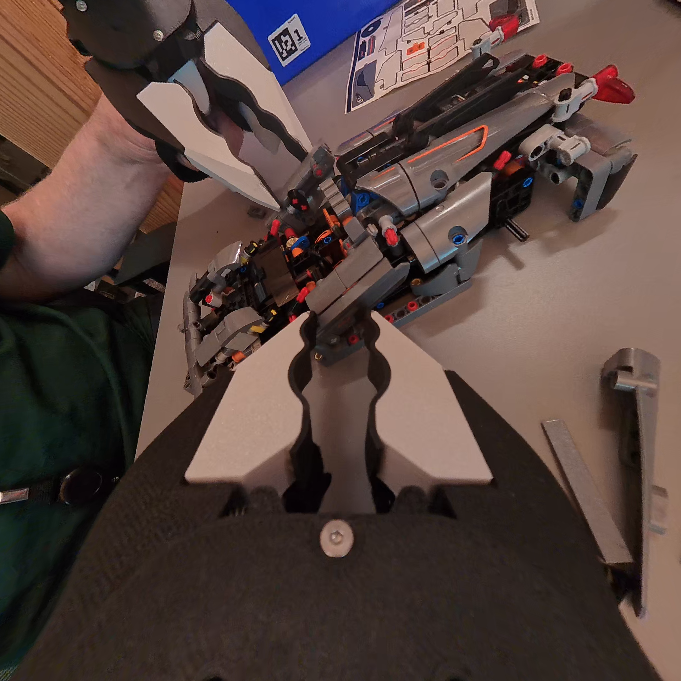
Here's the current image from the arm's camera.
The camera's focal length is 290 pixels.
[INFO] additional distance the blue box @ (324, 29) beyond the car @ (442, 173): 19.4 cm
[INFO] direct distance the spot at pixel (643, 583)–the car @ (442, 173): 16.7 cm
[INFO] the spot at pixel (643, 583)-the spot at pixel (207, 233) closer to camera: the spot at pixel (643, 583)
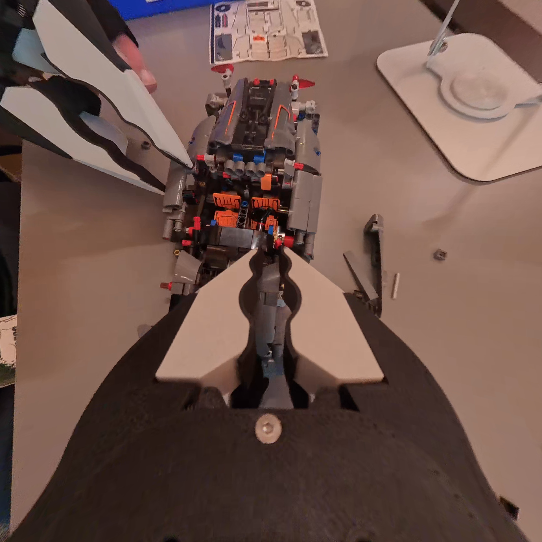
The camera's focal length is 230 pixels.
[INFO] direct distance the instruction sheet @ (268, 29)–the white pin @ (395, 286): 40.3 cm
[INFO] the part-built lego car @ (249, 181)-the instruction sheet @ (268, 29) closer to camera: the part-built lego car
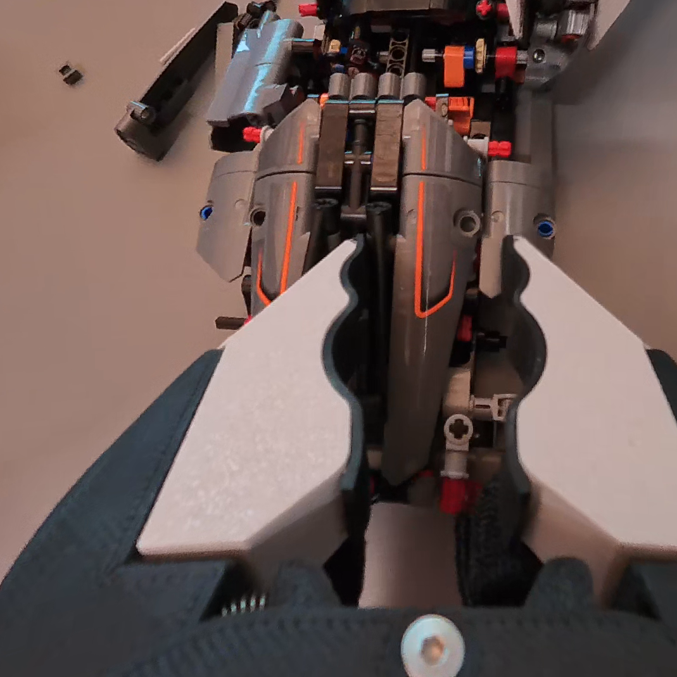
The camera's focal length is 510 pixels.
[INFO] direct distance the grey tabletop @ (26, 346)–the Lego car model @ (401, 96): 18.3 cm
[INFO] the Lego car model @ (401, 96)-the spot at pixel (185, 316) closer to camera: the Lego car model @ (401, 96)
